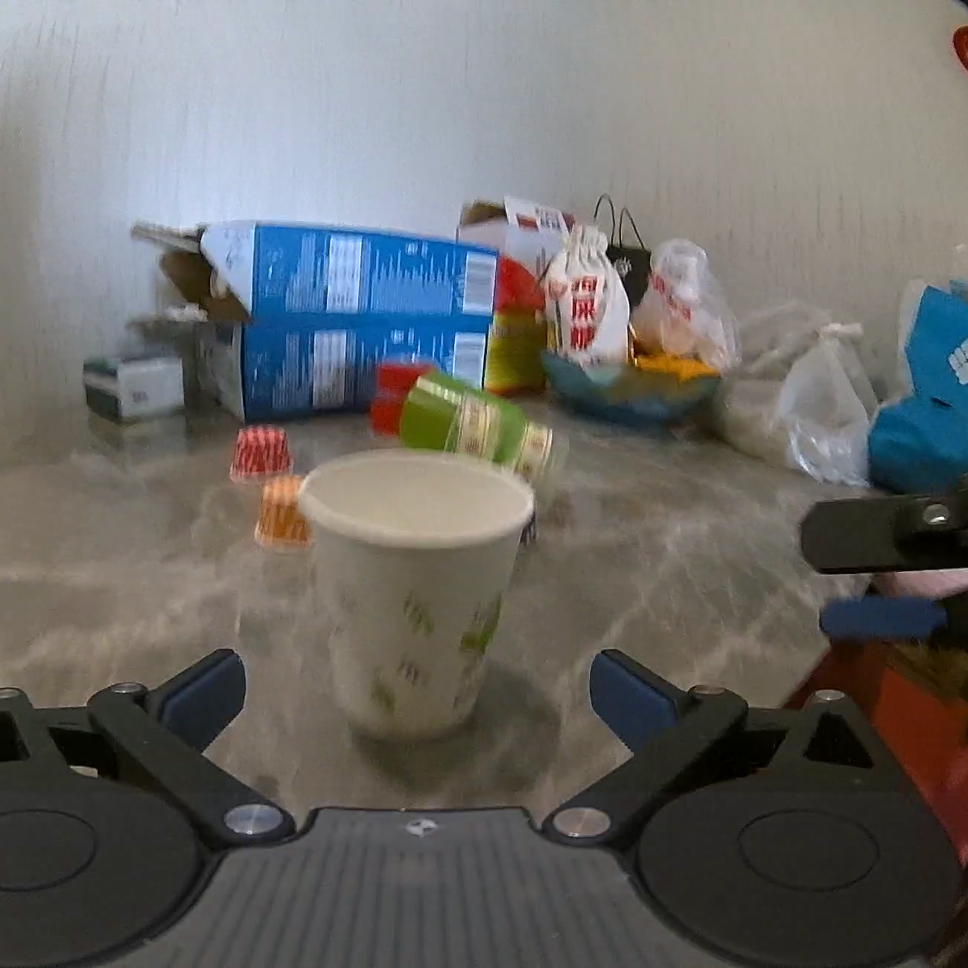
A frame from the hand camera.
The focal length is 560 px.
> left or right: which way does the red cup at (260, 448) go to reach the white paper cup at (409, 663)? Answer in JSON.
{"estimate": "right"}
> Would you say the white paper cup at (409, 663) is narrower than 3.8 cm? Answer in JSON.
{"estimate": false}
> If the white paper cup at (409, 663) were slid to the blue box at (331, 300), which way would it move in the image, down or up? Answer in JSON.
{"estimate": "up"}
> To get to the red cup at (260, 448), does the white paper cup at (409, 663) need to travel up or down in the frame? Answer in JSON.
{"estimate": "up"}
